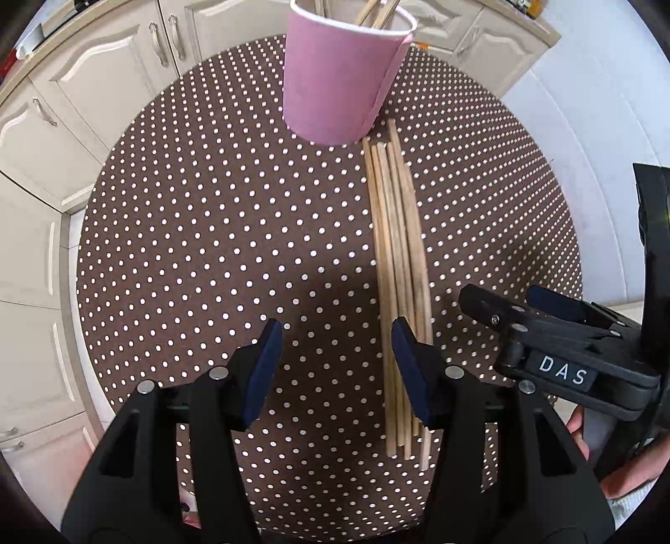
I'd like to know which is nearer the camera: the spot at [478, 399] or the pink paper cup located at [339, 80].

The spot at [478, 399]

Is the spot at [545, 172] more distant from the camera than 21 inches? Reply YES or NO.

NO

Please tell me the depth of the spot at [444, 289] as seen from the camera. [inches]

8 inches

